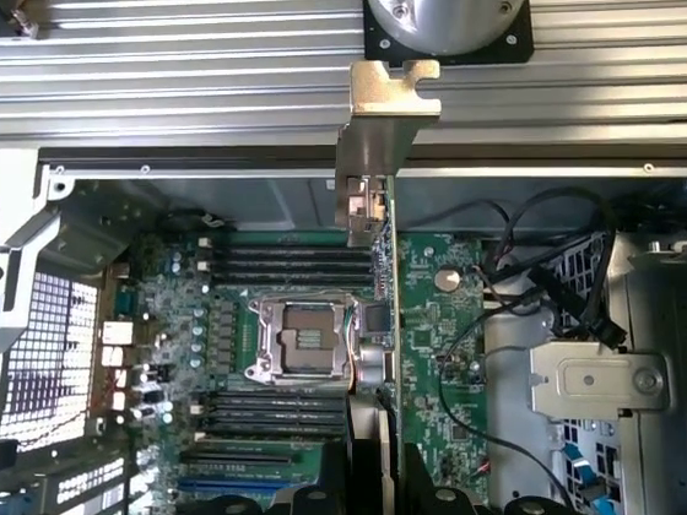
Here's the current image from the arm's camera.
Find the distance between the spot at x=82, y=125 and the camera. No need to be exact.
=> 46 cm.
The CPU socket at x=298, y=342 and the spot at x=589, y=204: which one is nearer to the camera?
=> The spot at x=589, y=204.
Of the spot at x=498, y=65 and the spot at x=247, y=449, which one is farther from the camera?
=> The spot at x=498, y=65.
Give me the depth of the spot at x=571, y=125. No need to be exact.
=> 45 cm.
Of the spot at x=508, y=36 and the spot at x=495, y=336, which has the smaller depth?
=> The spot at x=495, y=336.
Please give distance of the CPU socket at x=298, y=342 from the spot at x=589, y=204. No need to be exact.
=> 24 cm.
